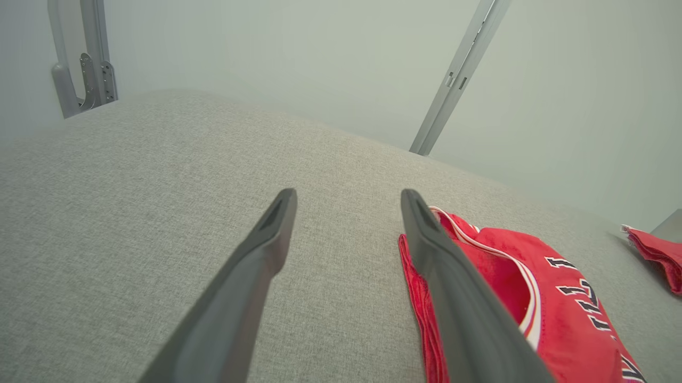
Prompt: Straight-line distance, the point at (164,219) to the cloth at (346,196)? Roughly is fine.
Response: roughly 174 mm

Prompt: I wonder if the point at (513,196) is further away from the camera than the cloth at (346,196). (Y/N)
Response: Y

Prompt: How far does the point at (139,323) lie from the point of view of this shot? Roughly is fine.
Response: It's about 153 mm away.

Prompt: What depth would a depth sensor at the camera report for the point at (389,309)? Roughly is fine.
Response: Depth: 204 mm.

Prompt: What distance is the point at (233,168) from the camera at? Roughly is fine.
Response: Roughly 280 mm from the viewpoint.

